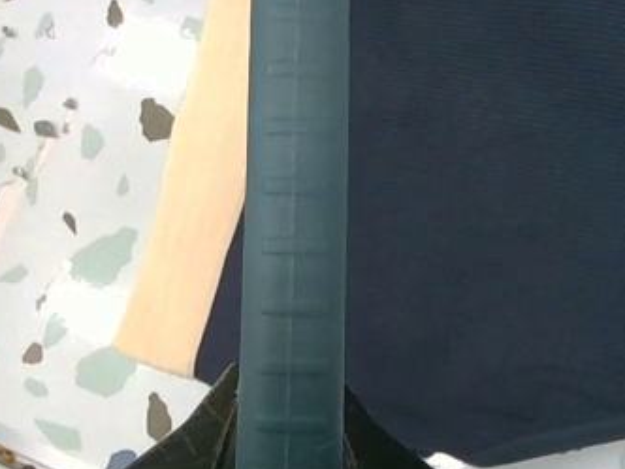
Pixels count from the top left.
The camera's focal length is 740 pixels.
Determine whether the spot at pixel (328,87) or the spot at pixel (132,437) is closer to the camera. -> The spot at pixel (328,87), I think.
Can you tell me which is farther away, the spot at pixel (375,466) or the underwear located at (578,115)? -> The farther one is the underwear located at (578,115).
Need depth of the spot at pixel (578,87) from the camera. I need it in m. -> It's 0.253m away.
